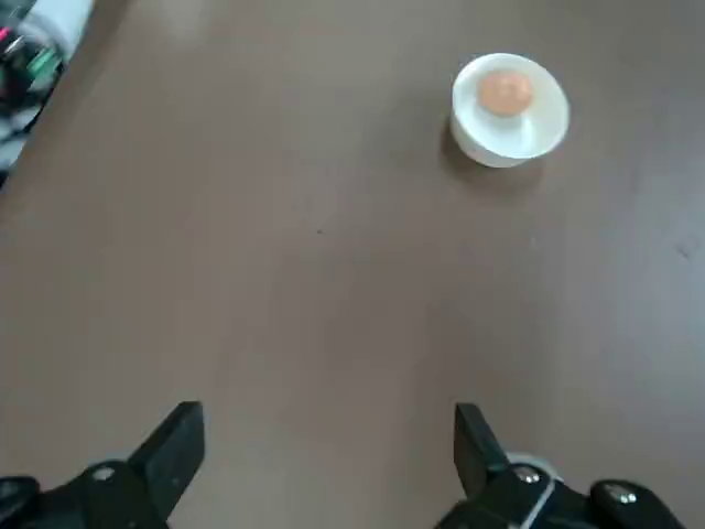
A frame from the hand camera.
Question: Does the TCP fall short of the white bowl at pixel [483, 146] after 0.5 m along its heading?
Answer: nope

Question: Does the TCP fall short of the brown egg at pixel [505, 90] after 0.6 m along its heading?
Answer: nope

Question: is the brown egg at pixel [505, 90] left of the jaws
Answer: nope

Question: With depth held fixed, what translation aligns the gripper with the white bowl at pixel [483, 146] (m)?
Answer: 0.129 to the right, 0.138 up

